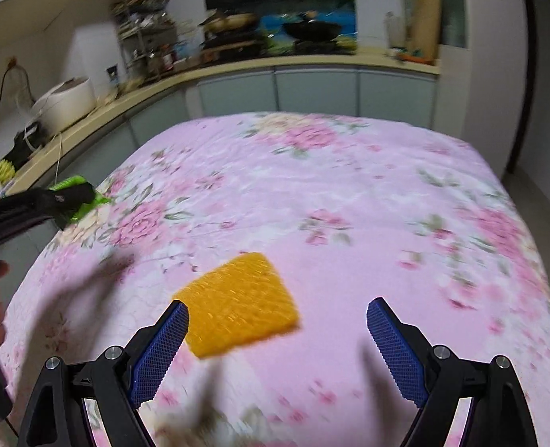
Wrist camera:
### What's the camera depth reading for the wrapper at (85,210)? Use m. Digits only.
0.160

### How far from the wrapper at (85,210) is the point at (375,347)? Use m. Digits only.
0.243

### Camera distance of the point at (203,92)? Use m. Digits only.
1.019

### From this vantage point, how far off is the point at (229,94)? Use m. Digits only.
1.016

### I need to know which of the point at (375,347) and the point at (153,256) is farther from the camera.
point at (153,256)

